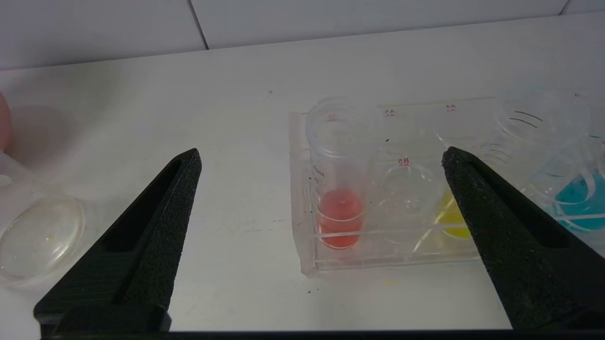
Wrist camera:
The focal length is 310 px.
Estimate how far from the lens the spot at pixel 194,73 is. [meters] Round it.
0.34
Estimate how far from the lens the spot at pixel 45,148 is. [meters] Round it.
0.29
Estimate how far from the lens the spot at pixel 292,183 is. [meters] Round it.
0.25
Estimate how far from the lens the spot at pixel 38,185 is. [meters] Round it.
0.27
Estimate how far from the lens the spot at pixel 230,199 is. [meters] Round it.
0.25
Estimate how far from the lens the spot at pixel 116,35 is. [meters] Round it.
0.34
